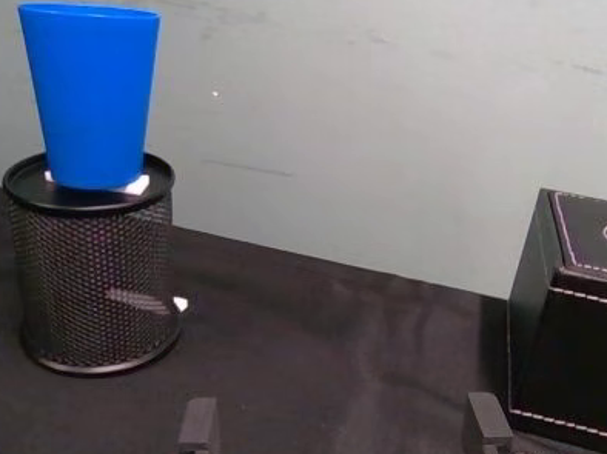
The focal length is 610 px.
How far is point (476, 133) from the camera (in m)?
0.700
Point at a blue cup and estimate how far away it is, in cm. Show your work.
Location: (90, 54)
Opposite edges: (36, 96), (150, 96)
Size in pixels = 150 - 36 = 114 px
Physical size ≈ 5.1 cm
Depth = focal length × physical size / size in pixels = 610 × 5.1 / 114 = 27.3 cm
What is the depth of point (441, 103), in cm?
69.8
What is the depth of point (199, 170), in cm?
80.4
